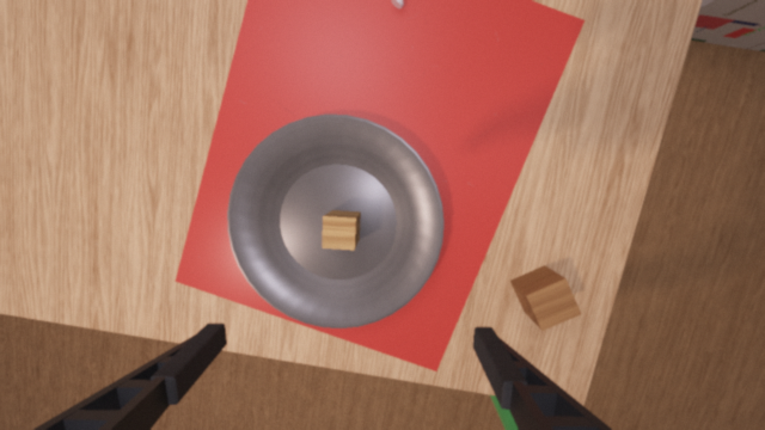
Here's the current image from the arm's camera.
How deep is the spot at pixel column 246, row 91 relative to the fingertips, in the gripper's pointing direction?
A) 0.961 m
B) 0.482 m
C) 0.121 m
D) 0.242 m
D
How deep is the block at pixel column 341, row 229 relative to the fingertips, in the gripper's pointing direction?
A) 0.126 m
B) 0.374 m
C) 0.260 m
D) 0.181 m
D
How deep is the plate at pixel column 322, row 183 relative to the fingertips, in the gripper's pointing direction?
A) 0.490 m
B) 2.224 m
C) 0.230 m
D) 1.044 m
C
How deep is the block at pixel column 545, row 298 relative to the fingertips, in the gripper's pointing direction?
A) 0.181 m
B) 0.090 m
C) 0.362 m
A
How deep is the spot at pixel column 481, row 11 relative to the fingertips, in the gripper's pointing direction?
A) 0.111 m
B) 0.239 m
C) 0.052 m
B
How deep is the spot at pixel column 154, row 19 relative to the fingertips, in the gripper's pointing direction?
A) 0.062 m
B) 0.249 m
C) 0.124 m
B
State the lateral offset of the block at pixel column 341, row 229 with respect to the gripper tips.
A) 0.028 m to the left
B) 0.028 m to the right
A
